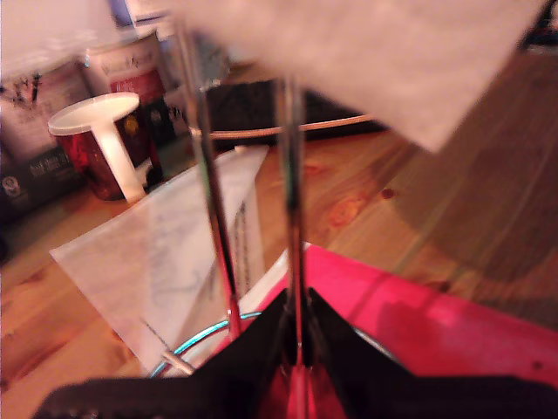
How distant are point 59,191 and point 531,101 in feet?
1.58

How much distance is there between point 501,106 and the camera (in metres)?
0.40

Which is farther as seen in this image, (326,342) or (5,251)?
(5,251)

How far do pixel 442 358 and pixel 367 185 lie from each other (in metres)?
0.17

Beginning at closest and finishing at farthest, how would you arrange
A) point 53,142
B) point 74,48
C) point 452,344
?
point 452,344, point 53,142, point 74,48

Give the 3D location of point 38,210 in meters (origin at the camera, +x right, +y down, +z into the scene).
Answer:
(-0.245, -0.003, 0.394)

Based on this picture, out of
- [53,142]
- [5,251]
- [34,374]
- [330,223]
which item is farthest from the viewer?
[53,142]

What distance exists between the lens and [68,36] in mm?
522

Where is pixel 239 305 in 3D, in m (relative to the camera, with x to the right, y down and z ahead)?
(-0.028, 0.055, 0.238)

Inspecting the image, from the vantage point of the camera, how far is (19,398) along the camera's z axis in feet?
0.70

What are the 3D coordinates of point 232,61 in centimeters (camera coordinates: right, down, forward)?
(-9.0, -26.1, 67.8)

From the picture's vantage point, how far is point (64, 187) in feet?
1.32

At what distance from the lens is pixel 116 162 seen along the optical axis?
350 millimetres

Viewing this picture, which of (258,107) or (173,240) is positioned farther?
(258,107)

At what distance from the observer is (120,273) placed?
11.28 inches

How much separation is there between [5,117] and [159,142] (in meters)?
0.15

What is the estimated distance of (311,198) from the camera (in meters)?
0.32

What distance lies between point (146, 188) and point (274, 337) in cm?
32.1

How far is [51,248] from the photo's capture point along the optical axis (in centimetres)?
33.3

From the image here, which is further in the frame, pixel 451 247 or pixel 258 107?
pixel 258 107

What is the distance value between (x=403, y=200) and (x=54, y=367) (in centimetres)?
25.4

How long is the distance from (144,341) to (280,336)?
0.524ft

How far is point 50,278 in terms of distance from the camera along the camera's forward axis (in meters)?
0.30
